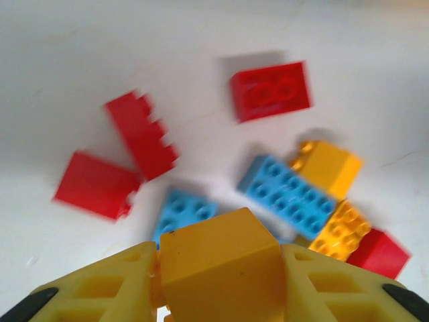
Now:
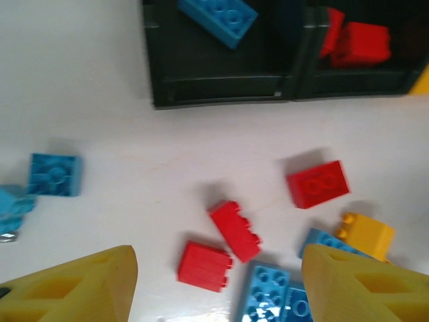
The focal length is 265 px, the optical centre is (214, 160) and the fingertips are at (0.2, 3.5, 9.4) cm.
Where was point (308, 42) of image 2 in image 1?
out of view
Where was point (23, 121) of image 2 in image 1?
out of view
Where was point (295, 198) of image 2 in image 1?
[237, 108]
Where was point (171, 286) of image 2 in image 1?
[47, 209]
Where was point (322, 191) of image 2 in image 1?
[276, 101]
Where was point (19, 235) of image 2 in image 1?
out of view
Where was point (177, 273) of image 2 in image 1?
[56, 190]
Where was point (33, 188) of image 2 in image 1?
out of view
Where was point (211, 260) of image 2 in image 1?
[106, 178]
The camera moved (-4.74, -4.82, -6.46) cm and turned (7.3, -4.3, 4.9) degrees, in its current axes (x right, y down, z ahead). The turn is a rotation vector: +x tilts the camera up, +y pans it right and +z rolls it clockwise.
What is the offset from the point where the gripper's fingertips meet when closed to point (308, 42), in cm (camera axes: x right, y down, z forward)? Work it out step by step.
In image 1: out of view, so can't triangulate
Depth ≈ 19.3 cm
Right of the camera = (x - centre x) · depth / focal length = (308 - 214) · 19.3 / 265 = 6.8 cm
Down from the camera = (y - centre y) · depth / focal length = (42 - 160) · 19.3 / 265 = -8.6 cm
Offset = (right, down, depth) - fingertips = (6.8, -8.6, 19.3) - (0.2, 3.5, 9.4) = (6.6, -12.1, 9.9) cm
Would the fingertips close on that exact spot? no
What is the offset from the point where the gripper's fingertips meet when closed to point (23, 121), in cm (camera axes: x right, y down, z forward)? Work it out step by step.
In image 1: out of view, so can't triangulate
Depth ≈ 21.7 cm
Right of the camera ≈ -15.9 cm
Down from the camera ≈ -3.3 cm
Offset = (right, down, depth) - fingertips = (-15.9, -3.3, 21.7) - (0.2, 3.5, 9.4) = (-16.1, -6.8, 12.3) cm
Would the fingertips close on that exact spot? no
